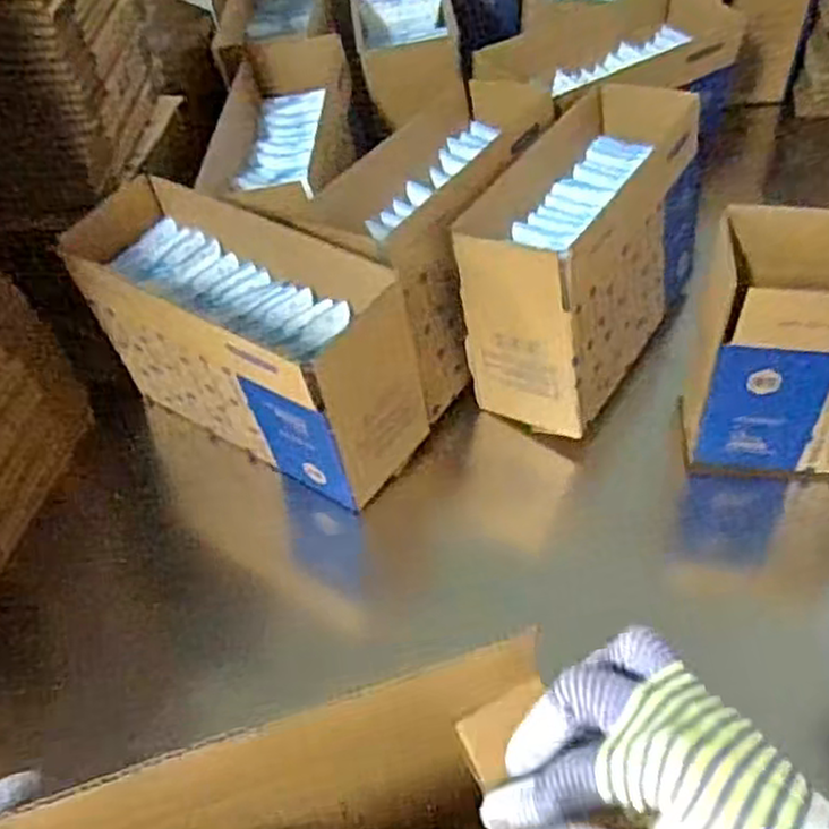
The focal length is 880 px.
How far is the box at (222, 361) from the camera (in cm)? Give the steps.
Endpoints: (62, 235), (427, 437)
True size ≈ 30.9 cm
Size in pixels = √((427 − 62)² + (437 − 235)²) = 417 px
Distance = focal length × true size / size in pixels = 880 × 30.9 / 417 = 65.2 cm
